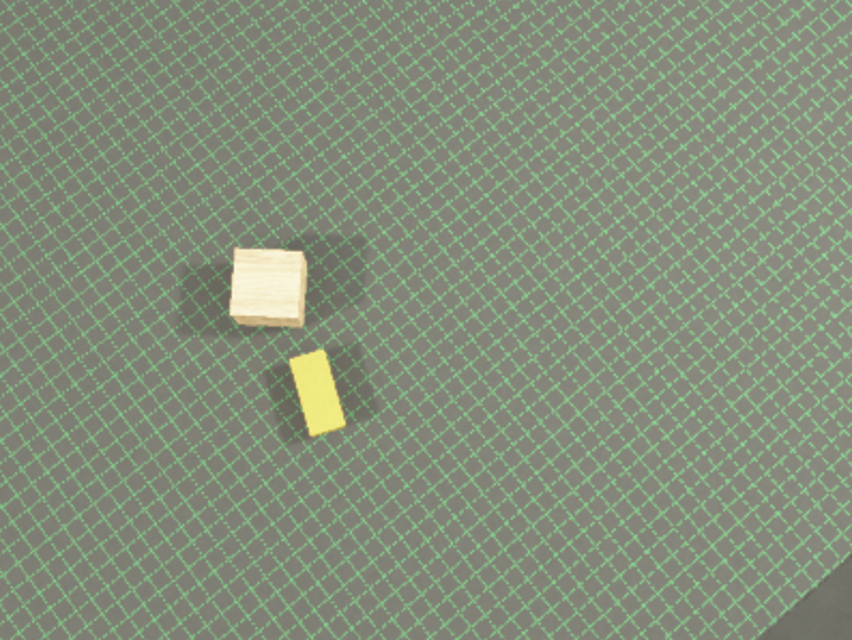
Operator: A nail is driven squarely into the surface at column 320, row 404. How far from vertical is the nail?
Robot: 0 deg
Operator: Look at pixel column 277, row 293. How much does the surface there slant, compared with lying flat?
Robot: 0 deg
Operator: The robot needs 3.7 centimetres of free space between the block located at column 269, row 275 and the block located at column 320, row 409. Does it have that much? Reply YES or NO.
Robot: NO
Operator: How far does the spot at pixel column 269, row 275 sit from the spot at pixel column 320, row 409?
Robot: 10.0 centimetres
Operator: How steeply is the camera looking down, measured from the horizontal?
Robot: 81 deg
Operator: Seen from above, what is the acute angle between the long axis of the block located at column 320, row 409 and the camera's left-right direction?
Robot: 73 deg
